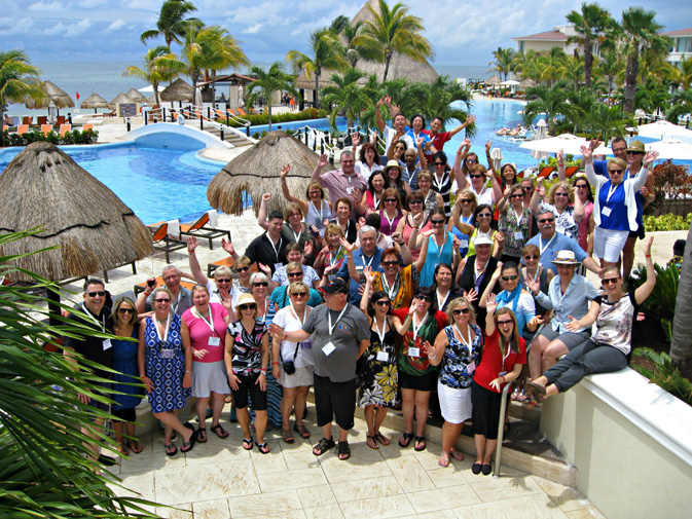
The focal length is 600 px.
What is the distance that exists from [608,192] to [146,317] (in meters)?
5.35

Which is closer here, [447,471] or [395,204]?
[447,471]

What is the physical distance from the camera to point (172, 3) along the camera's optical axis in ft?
123

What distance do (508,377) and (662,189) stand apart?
991 centimetres

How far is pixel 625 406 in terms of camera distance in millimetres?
4812

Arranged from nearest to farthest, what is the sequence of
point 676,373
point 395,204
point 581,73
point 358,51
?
point 676,373 < point 395,204 < point 358,51 < point 581,73

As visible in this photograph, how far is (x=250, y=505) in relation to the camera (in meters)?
5.22

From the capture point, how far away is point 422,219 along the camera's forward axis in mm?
7074

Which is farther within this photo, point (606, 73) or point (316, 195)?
point (606, 73)

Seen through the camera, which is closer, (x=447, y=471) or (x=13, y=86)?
(x=447, y=471)

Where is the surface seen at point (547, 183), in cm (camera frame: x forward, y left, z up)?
(1234, -413, 156)

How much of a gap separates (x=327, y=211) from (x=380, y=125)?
11.6 feet

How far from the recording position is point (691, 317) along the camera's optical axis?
5.11 meters

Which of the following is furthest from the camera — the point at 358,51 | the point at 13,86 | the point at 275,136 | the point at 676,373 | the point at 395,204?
the point at 358,51

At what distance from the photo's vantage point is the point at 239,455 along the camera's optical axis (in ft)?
19.4

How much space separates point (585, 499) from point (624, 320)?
5.41ft

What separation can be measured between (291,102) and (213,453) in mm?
38536

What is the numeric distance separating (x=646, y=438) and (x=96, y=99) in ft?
140

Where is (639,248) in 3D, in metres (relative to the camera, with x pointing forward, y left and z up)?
(9.70, -4.72, 0.18)

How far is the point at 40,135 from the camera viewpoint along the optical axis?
88.1ft

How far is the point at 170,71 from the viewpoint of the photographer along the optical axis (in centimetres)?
3516

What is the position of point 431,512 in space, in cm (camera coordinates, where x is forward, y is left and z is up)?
(514, -73, -216)

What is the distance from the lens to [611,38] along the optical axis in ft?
124
